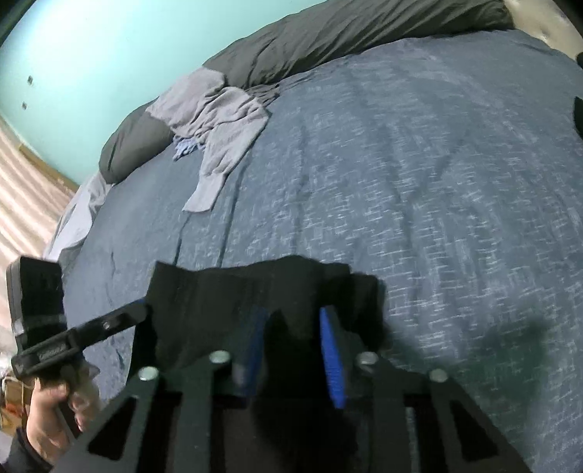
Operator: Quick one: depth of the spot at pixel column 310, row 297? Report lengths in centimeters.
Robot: 14.4
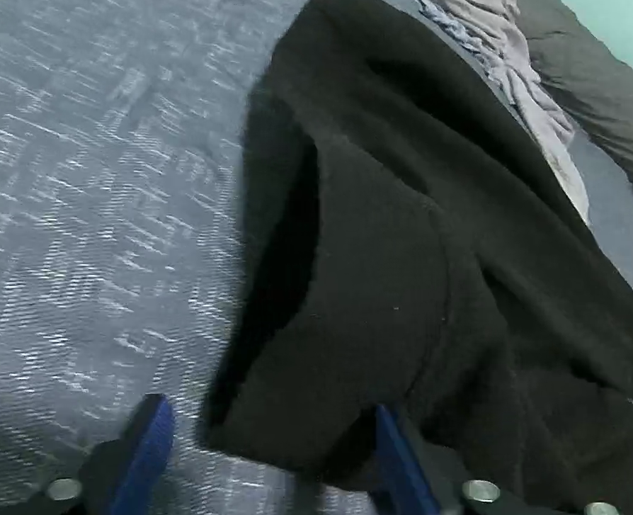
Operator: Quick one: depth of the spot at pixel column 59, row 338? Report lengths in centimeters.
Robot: 11.0
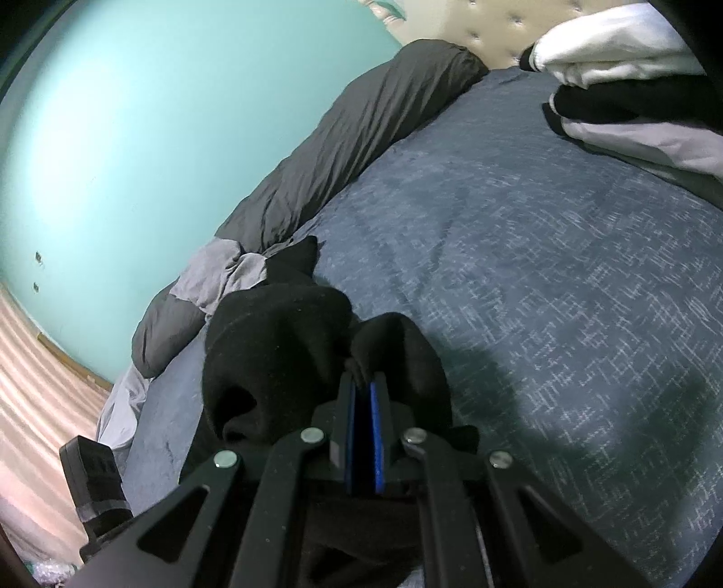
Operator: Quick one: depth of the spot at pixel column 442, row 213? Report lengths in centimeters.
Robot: 34.1
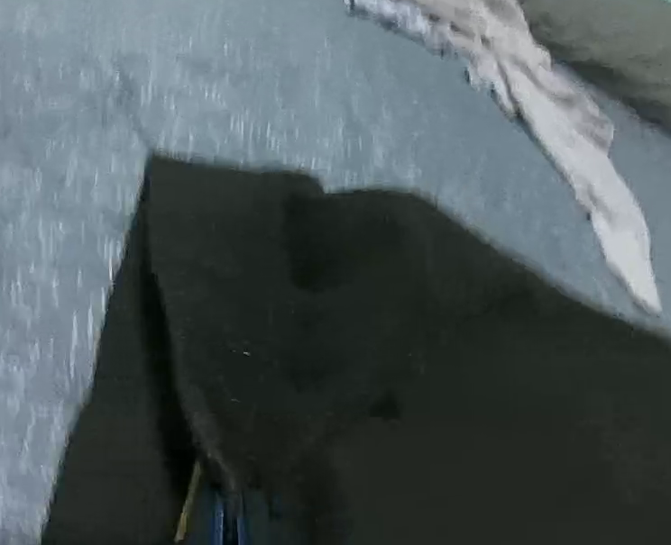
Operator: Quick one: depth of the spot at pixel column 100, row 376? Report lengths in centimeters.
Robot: 15.9
